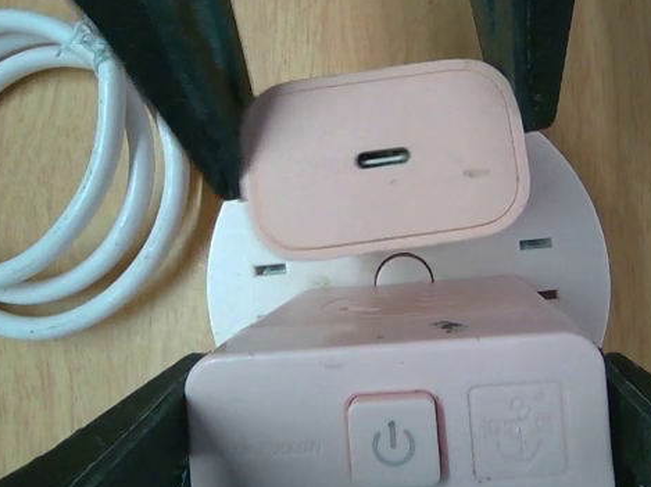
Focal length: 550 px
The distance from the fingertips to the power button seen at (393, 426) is 2.3 cm.
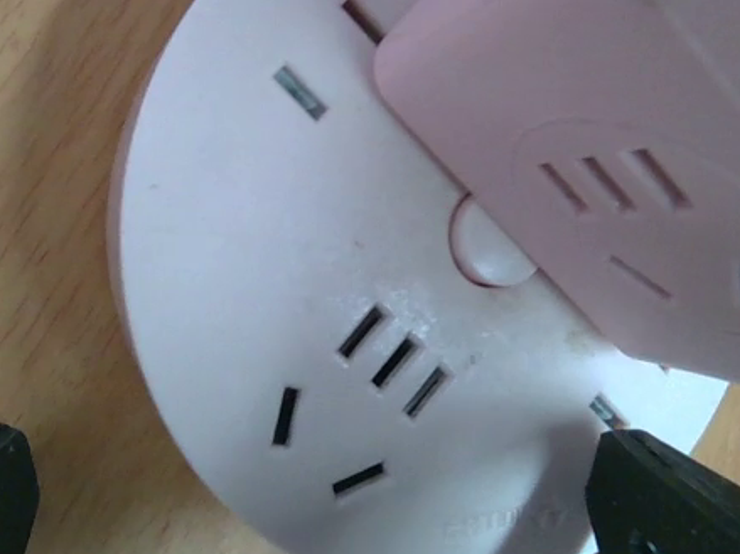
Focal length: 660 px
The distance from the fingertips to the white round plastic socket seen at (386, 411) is 1.7 cm.
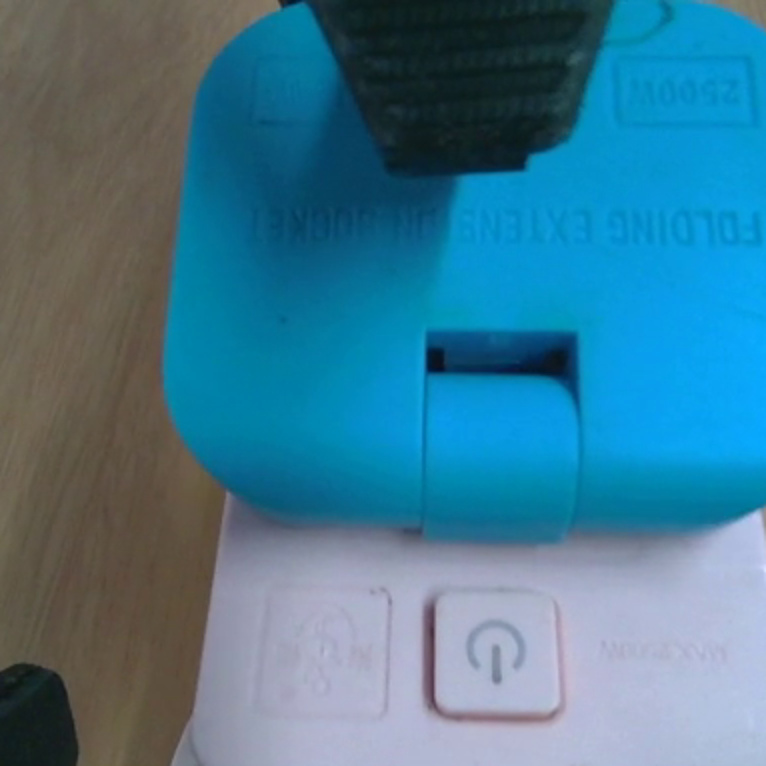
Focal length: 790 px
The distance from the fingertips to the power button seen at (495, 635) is 2.6 cm.
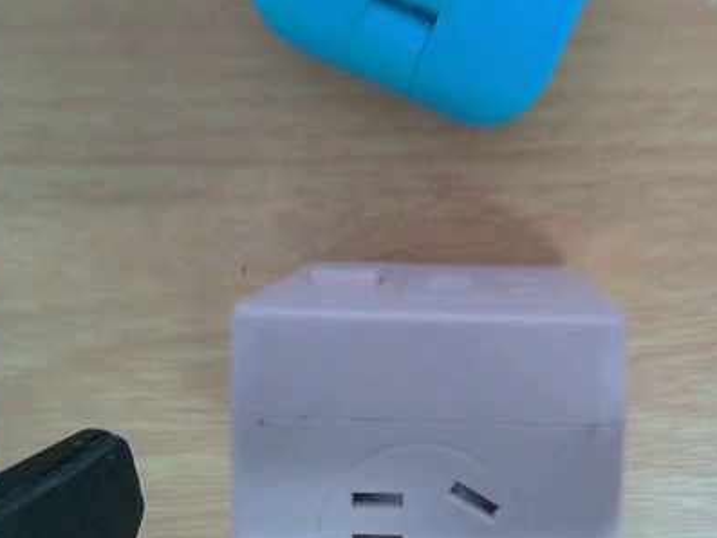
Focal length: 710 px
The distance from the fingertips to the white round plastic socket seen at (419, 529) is 1.5 cm.
